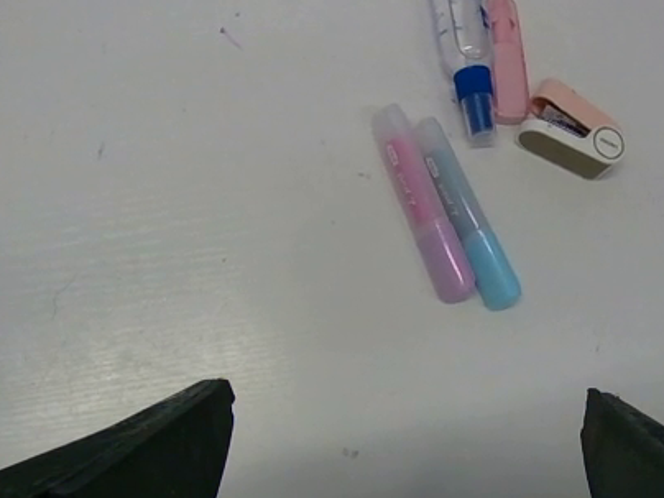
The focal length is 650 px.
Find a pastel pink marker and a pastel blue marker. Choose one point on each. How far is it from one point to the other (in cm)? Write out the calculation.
Pastel pink marker: pixel (446, 260), depth: about 36.6 cm
Pastel blue marker: pixel (497, 280), depth: about 37.2 cm
Difference across the image: about 3.1 cm
Depth difference = 37.2 - 36.6 = 0.6 cm
Straight-line distance = sqrt(difference across the image^2 + depth difference^2) = sqrt(3.1^2 + 0.6^2) = 3.2 cm
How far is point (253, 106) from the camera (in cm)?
36.7
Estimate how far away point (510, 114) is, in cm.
39.4
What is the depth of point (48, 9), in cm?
34.6
